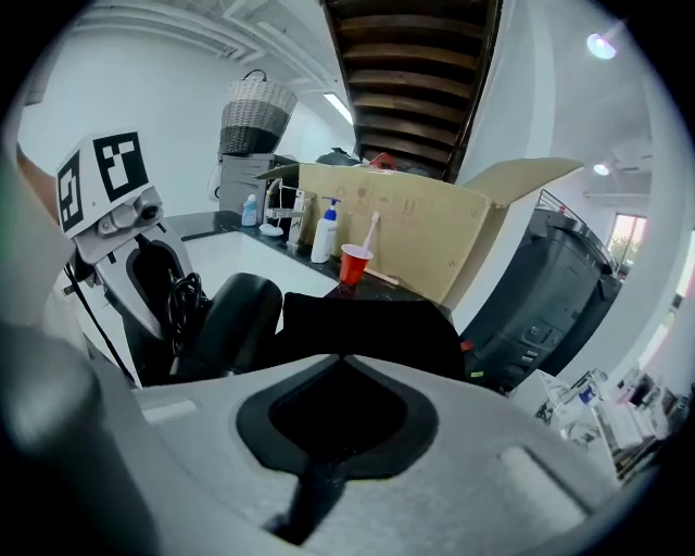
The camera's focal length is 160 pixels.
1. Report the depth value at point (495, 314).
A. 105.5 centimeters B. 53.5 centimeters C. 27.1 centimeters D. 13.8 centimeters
B
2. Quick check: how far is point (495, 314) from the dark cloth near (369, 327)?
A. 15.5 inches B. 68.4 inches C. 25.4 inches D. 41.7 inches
C
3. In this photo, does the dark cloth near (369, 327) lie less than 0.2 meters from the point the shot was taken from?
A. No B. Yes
A
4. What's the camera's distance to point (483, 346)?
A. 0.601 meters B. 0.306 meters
A
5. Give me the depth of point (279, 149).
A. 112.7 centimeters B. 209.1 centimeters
B
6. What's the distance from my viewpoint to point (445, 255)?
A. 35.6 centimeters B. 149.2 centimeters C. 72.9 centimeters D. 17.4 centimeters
A
